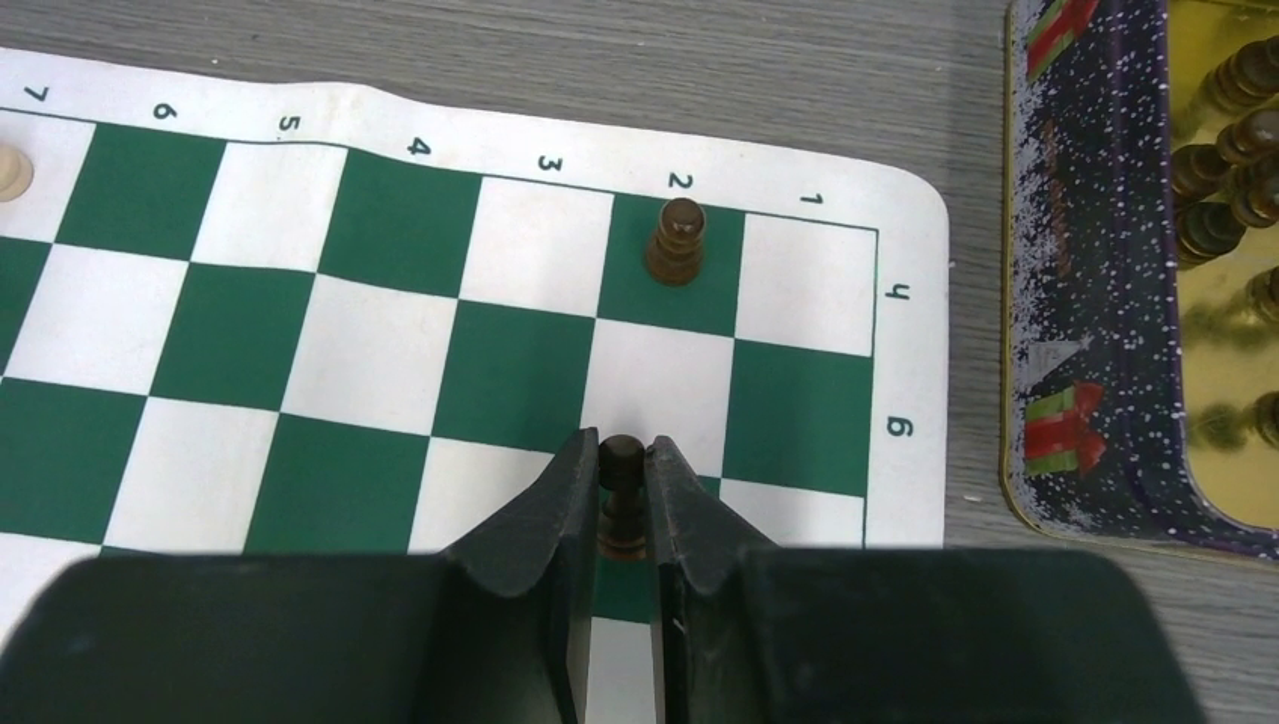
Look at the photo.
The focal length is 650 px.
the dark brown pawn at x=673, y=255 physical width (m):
0.012
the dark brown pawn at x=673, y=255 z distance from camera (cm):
16.3
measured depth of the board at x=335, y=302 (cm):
17.2
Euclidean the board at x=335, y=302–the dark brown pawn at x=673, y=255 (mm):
90
